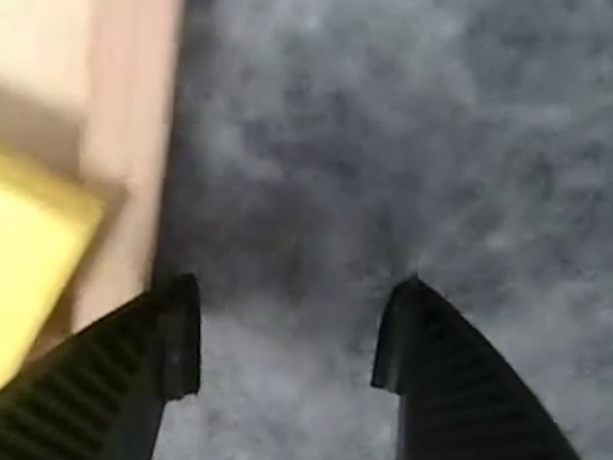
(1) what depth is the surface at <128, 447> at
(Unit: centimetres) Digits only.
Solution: 10.0
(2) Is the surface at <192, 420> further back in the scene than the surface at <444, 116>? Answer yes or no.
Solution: yes
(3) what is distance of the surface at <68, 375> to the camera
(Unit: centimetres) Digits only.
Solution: 9.9
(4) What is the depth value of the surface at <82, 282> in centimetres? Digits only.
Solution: 12.0
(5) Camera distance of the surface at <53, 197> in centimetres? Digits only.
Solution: 10.7
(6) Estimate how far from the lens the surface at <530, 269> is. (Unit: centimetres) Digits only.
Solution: 13.0
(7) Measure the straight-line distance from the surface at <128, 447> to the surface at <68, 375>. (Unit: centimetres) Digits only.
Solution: 1.2
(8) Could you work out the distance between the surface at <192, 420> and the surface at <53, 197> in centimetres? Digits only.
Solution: 5.6
